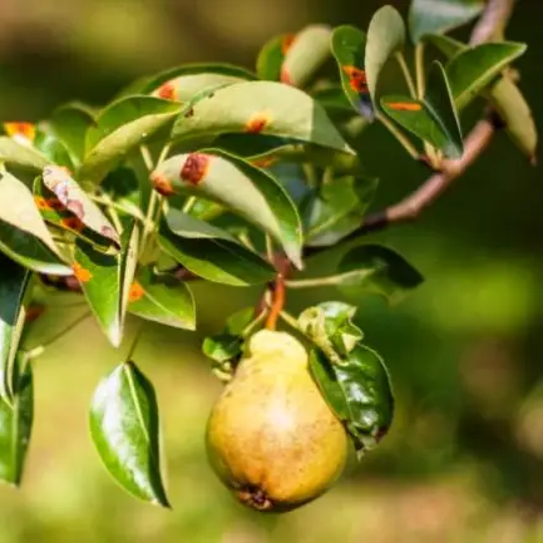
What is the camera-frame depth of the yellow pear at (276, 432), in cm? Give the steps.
Edge pixels: (276, 330), (276, 512)
Real span across the view ~ 7.7 cm
Apparent span = 512 - 330 = 182 px
Focal length ~ 3550 px
Depth = focal length * real span / apparent span = 3550 * 7.7 / 182 = 150.2 cm
